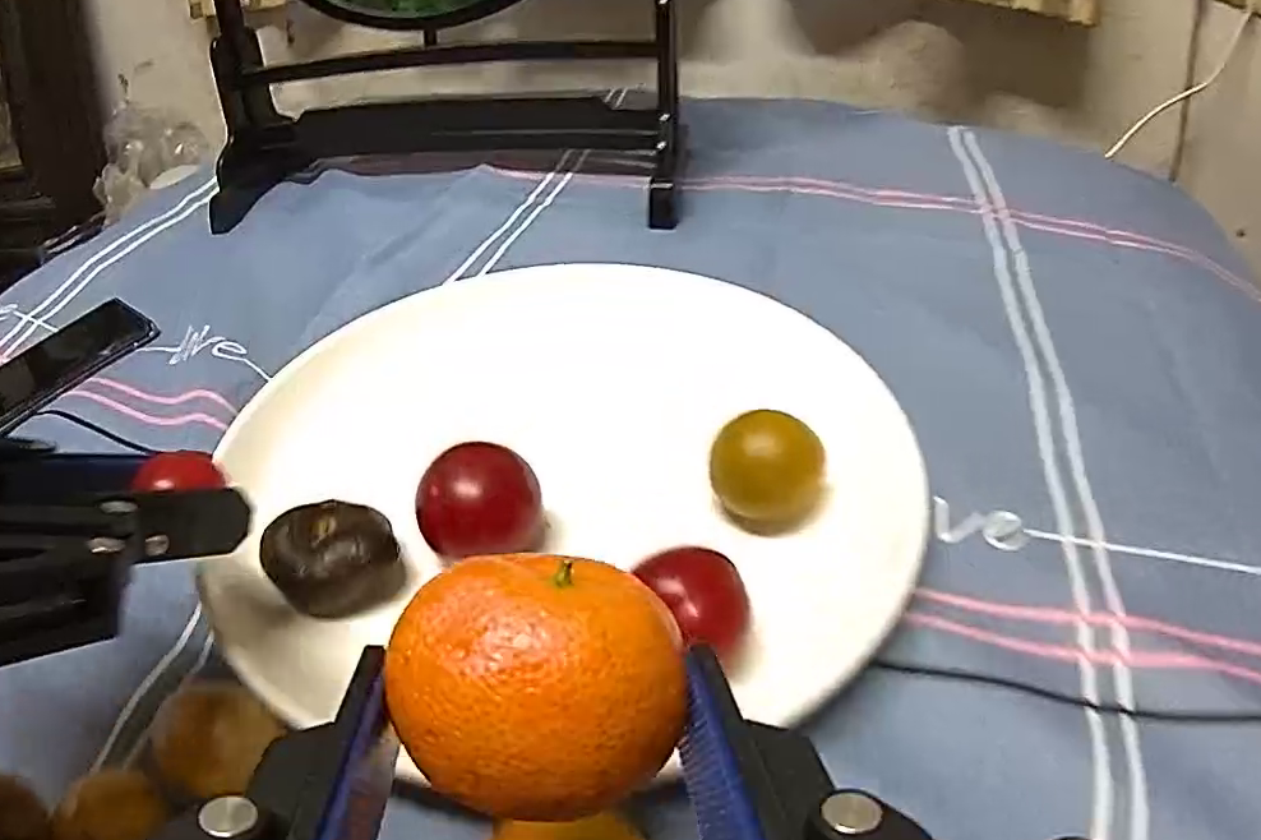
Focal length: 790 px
For a loop over y counting down from height-1 in top-left-origin pixel coordinates, which is reached first, the orange mandarin at pixel (534, 684) or the yellow-green tomato at pixel (767, 467)?
Answer: The orange mandarin
Nudging the dark chestnut so it sits further from the image's vertical centre line means moving it which way, right or left?
Answer: Left
To find the dark chestnut in the image after spotting the orange mandarin at pixel (534, 684), should I look right or left?
Answer: Left
Which side of the yellow-green tomato at pixel (767, 467) is the inner side, facing the orange mandarin at pixel (534, 684), in the image, right or left?
Answer: Left
